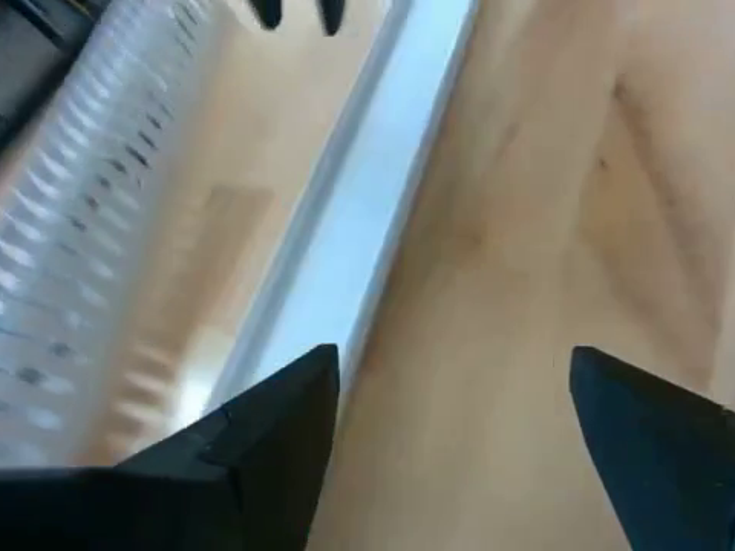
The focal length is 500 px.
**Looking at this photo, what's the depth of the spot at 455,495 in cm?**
14 centimetres.

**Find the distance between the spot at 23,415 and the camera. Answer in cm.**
22 centimetres.

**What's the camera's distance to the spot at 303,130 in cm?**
26 centimetres.

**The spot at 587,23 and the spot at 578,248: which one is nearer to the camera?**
The spot at 578,248.

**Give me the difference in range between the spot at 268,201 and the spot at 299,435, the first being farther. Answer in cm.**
17 centimetres.

